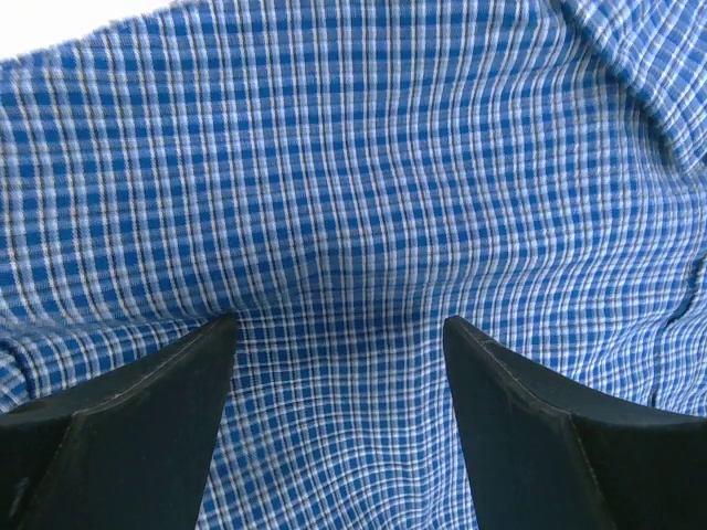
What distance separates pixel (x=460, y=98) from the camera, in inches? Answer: 5.7 inches, roughly.
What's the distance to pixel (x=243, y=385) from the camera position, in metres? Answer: I'd estimate 0.157 metres.
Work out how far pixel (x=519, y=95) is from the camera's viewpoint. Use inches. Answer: Around 5.9 inches.
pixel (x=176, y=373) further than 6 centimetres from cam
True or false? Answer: true
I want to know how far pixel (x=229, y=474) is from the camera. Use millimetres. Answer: Pixel (x=229, y=474) sits about 164 millimetres away.
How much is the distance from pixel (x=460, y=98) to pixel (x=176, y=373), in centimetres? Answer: roughly 12.0 centimetres
